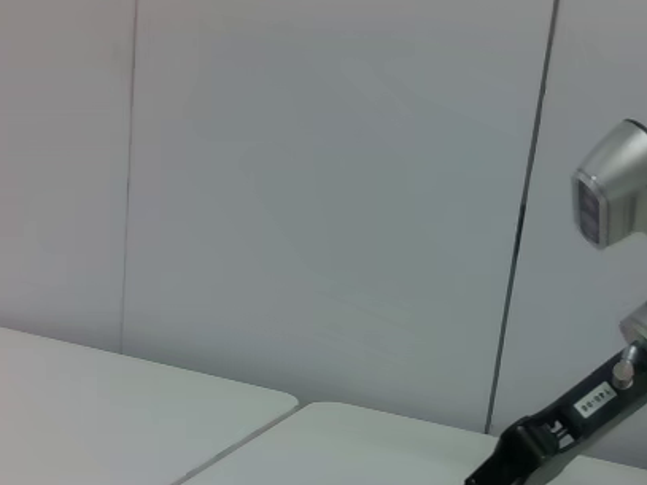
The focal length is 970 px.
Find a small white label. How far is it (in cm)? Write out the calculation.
Pixel: (595, 401)
Opposite edges: (578, 412), (611, 387)
Size in the image = sqrt((611 - 578)**2 + (412 - 387)**2) = 41 px
True size ~ 2.2 cm
Distance = focal length * true size / size in the image = 970 * 2.2 / 41 = 52.0 cm
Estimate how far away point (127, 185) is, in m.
0.933
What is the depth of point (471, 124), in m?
0.817
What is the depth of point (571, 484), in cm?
75.4
